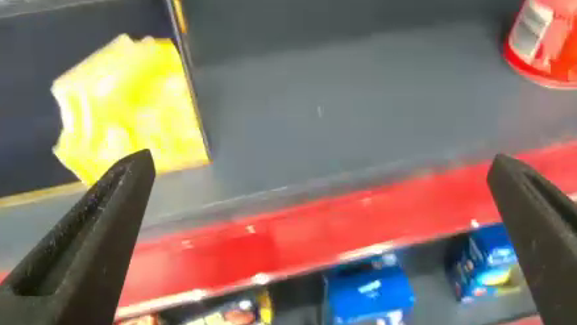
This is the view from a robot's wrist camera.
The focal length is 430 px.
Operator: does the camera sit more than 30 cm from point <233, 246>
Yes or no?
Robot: no
